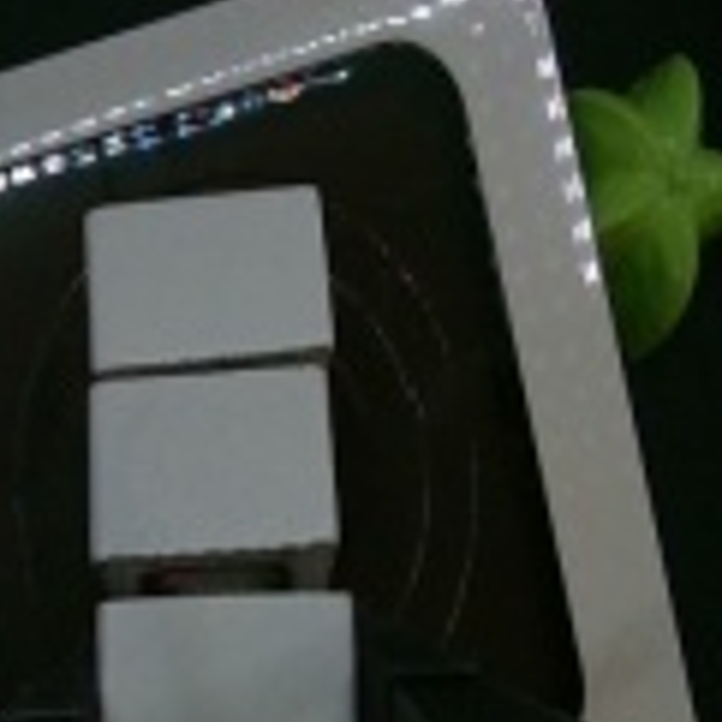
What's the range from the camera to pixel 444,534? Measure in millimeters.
Around 182 millimeters.
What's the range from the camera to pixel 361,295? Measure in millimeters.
Around 186 millimeters.
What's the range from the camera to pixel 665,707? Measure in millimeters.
Around 182 millimeters.
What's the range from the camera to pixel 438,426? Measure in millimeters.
Around 185 millimeters.
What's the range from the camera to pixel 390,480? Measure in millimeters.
Around 182 millimeters.
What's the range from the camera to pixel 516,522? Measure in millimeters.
Around 184 millimeters.
